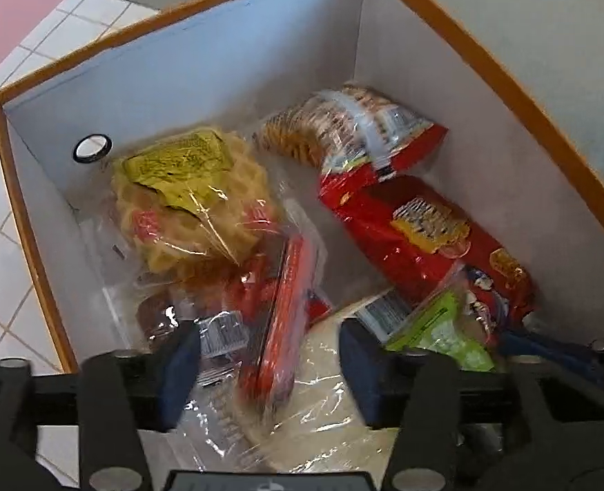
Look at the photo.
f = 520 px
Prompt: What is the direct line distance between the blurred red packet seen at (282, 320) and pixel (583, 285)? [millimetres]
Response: 150 millimetres

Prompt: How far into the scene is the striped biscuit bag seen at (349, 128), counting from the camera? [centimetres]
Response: 26.7 centimetres

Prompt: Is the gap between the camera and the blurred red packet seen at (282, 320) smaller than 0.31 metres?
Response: yes

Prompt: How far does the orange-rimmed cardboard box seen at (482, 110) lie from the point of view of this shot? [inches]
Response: 9.5 inches

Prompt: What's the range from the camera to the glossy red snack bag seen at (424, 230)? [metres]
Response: 0.263 metres

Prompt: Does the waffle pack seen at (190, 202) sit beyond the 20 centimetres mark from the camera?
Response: yes

